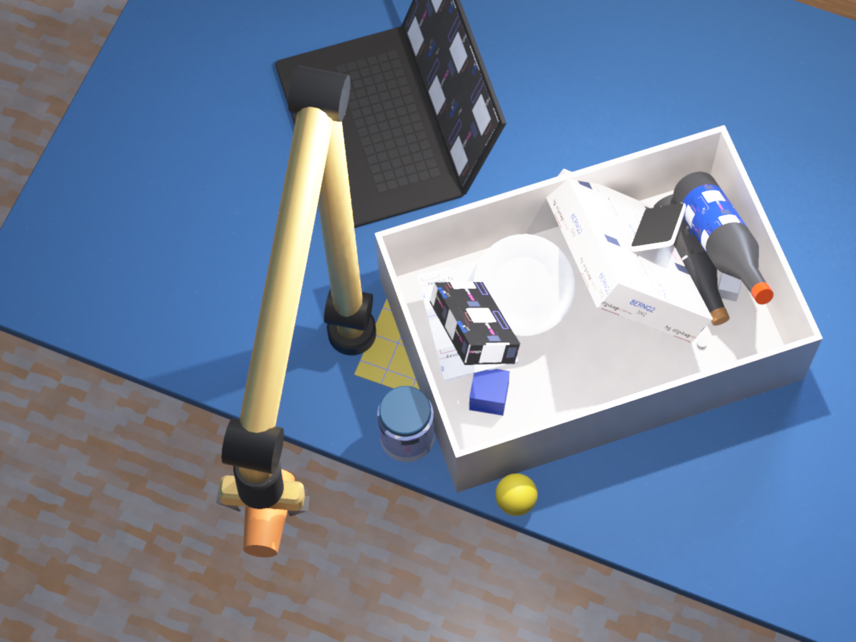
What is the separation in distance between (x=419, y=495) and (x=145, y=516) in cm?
53.8

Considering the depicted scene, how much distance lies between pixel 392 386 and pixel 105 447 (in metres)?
0.893

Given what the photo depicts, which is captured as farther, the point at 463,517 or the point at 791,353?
the point at 463,517

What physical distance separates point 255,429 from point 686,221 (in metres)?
0.971

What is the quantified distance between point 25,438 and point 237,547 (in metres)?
0.490

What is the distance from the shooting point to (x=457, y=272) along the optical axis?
3.013 meters

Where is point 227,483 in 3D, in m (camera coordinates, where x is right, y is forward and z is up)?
(-0.273, 2.531, -0.222)

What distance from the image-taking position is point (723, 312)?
3.036 m

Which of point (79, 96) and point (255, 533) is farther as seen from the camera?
point (79, 96)

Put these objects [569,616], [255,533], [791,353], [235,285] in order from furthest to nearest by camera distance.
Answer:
[569,616], [235,285], [791,353], [255,533]

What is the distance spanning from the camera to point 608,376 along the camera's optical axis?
3045mm

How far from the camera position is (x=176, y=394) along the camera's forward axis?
10.018 feet

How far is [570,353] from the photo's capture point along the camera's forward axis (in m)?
3.062

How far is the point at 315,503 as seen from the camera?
3651 millimetres

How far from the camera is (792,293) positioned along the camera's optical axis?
293.1 centimetres

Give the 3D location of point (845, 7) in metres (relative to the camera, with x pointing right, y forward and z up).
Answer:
(0.739, 3.290, 0.554)

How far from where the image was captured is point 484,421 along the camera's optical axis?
9.899 ft
